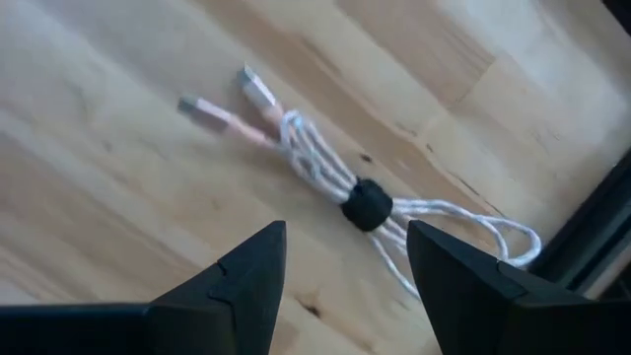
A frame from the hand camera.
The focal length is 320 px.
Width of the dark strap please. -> 0.9 in.
